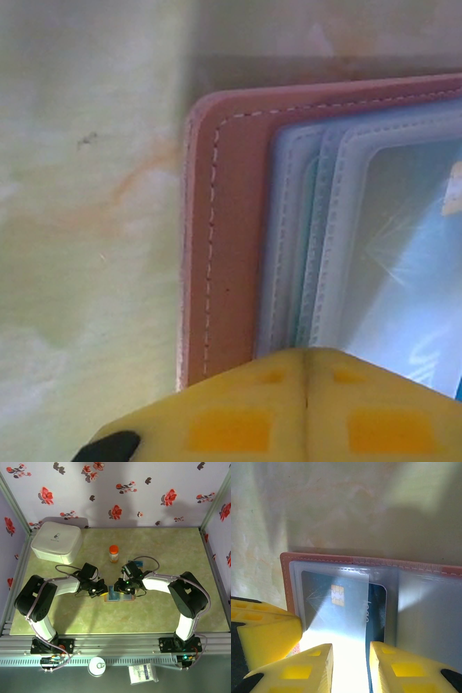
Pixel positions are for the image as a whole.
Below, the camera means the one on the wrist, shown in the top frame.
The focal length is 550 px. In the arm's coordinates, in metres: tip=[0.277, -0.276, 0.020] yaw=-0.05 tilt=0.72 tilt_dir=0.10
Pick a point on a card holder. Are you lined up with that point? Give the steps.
Card holder: pixel (219, 242)
Spot straight below the gripper: (306, 343)
Gap right in the image ≈ -0.015 m
Gap up in the image ≈ 0.025 m
Image right, in the arm's axes = (cos(yaw), sin(yaw)) = (cos(-0.05), sin(-0.05)) = (0.999, -0.050)
Image up, in the arm's axes = (-sin(yaw), cos(yaw)) = (0.050, 0.999)
Move = gap right * image right + gap up * image up = -0.015 * (0.999, -0.050) + 0.025 * (0.050, 0.999) = (-0.014, 0.026) m
Goal = tip + move = (0.277, -0.276) + (-0.014, 0.026) = (0.263, -0.250) m
Length of the move = sqrt((-0.014)^2 + 0.026^2) = 0.030 m
Lined up (within 0.02 m)? 0.030 >= 0.02, so no
